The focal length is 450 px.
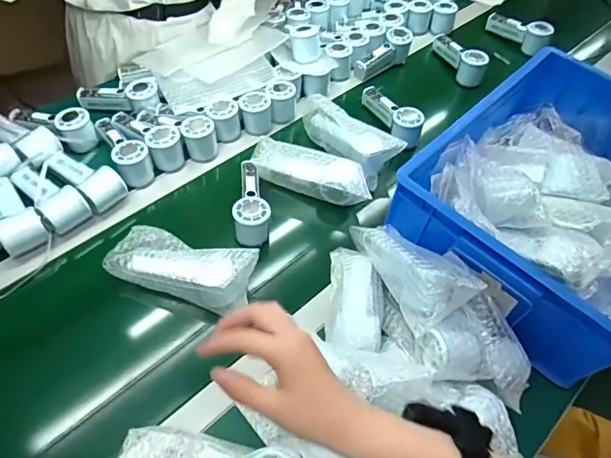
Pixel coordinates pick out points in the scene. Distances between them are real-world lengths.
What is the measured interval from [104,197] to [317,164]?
344 mm

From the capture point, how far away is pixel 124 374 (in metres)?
1.056

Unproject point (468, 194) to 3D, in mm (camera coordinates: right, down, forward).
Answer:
(229, -48, 636)

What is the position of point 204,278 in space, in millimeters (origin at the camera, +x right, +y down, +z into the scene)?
(-137, 67, 604)

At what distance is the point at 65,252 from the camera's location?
0.676 m

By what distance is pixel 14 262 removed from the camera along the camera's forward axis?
63.9cm

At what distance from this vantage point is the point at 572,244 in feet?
1.709

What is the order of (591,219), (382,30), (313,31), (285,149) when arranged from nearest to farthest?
(591,219) → (285,149) → (313,31) → (382,30)

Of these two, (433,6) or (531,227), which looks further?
(433,6)

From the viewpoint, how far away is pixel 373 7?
1086 millimetres

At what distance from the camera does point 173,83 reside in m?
0.823

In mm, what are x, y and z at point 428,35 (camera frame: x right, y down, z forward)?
(297, -469, 1091)

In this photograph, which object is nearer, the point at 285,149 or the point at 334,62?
the point at 285,149

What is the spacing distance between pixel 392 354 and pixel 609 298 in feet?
1.024

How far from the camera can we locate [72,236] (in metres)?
0.686

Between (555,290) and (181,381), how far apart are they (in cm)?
88.0

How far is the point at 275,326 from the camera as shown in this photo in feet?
1.099

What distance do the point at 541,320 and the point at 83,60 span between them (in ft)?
3.037

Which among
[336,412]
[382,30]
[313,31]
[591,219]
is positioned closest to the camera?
[336,412]

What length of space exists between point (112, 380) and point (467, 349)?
857mm

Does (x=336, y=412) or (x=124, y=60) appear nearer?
(x=336, y=412)

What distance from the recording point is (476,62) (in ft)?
3.146

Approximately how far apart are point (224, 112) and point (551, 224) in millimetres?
547
